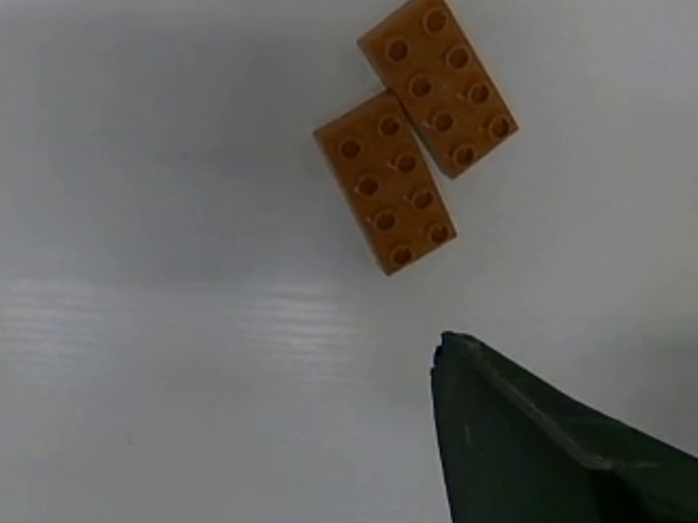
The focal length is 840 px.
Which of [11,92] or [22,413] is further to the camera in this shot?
[22,413]

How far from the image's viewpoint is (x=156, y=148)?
0.288 metres

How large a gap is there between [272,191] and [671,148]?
0.165 metres

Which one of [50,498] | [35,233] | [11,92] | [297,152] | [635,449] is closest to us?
[635,449]

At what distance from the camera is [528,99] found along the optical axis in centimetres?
32.9

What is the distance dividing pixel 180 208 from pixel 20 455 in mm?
119

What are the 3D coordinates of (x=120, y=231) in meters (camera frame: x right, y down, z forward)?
(-0.082, -0.011, 0.295)

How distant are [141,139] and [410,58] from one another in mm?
98

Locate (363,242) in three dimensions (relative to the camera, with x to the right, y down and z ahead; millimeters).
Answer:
(5, -7, 329)

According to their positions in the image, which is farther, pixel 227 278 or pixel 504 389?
pixel 227 278

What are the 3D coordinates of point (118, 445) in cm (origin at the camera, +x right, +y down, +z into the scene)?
(-9.2, 7.4, 32.7)

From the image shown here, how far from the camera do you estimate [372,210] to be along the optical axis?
0.314 m

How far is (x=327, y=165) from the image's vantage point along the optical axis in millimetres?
311

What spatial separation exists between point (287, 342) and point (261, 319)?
0.016 metres

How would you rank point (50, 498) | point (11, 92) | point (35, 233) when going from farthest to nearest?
1. point (50, 498)
2. point (35, 233)
3. point (11, 92)

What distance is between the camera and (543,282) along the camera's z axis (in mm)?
363

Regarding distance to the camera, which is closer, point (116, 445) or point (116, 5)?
point (116, 5)

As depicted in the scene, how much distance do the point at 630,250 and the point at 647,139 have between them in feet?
0.156

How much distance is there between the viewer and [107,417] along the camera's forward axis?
0.321 meters

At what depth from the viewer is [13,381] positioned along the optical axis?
0.303 metres

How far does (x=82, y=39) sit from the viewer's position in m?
0.267

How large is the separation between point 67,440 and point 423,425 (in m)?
0.152

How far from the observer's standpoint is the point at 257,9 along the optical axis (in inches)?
11.12
